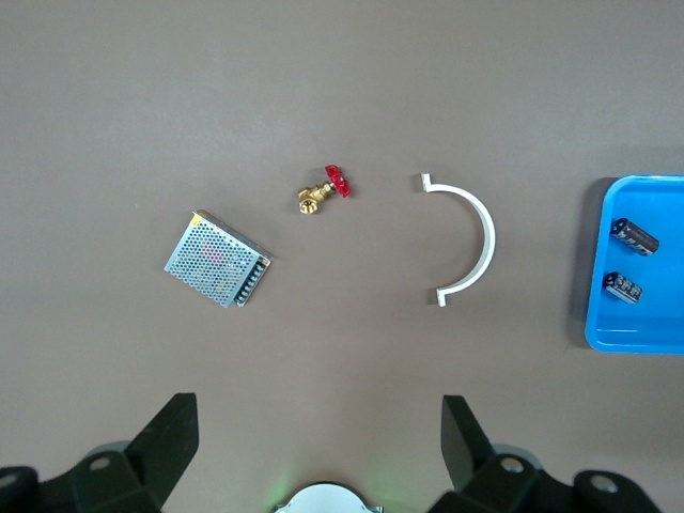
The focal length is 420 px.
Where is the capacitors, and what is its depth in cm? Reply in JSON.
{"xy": [635, 236], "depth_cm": 59.2}
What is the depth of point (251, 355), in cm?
66.8
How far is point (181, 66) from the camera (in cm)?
58.4
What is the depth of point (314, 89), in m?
0.59
